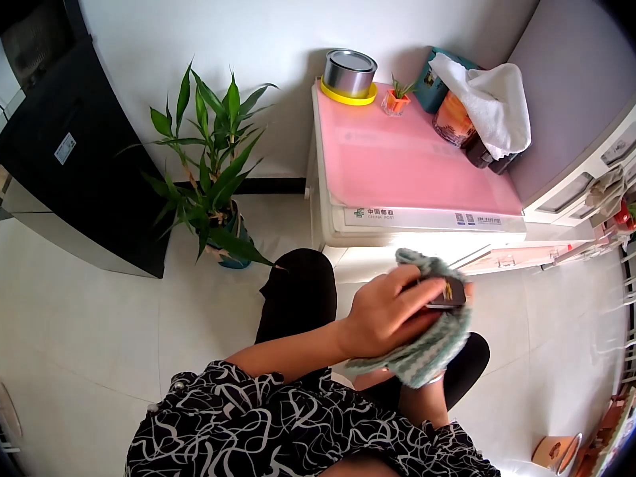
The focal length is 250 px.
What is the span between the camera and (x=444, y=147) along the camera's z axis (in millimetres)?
415

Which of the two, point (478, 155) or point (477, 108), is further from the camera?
point (478, 155)

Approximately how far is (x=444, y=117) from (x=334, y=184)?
29.3 cm

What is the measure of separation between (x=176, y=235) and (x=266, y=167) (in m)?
0.41

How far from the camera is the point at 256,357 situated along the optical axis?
27.5cm

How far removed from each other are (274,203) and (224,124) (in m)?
0.81

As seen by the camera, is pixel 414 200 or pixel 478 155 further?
pixel 478 155

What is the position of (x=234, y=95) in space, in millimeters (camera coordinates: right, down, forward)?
(-140, -242, 343)

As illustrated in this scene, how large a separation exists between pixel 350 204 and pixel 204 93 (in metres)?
0.33

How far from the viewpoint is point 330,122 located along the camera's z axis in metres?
0.40

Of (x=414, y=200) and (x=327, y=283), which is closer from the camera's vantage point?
(x=414, y=200)

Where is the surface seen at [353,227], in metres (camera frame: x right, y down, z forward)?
(0.047, -0.014, 0.324)

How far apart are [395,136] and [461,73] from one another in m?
0.20

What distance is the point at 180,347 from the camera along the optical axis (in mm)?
671

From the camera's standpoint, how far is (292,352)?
0.853ft

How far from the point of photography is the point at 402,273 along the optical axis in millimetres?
216

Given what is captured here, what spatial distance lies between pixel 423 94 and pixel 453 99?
0.10m

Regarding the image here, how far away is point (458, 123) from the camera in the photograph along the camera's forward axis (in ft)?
1.24

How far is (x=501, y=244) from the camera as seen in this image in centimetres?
46.3

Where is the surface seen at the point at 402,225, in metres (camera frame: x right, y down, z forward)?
(0.122, -0.019, 0.337)

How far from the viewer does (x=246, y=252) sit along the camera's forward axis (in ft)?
1.24
